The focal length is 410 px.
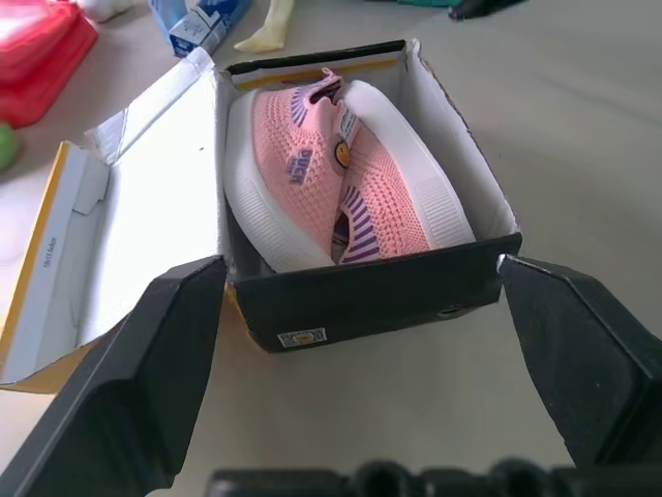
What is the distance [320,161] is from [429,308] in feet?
0.285

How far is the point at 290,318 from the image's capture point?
17.2cm

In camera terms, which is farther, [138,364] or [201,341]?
[201,341]

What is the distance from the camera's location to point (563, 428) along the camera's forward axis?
0.076m

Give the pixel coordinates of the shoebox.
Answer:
[362,300]

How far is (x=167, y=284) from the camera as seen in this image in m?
0.077

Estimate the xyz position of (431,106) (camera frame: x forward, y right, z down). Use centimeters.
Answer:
(21.8, 5.4, -7.7)

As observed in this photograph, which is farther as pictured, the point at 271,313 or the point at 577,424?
the point at 271,313

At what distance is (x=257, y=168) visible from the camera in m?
0.191

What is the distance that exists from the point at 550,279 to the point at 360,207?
0.122 m

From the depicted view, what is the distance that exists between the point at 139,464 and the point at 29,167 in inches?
14.18

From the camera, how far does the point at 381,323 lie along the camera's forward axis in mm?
189

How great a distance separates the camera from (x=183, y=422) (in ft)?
0.244

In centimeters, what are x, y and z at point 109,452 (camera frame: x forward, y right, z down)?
(6.1, -3.4, 3.1)

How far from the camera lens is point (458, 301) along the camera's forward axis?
0.180 m

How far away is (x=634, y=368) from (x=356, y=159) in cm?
16.6

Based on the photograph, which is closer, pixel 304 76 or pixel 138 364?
pixel 138 364

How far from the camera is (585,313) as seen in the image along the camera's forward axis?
7.2 centimetres
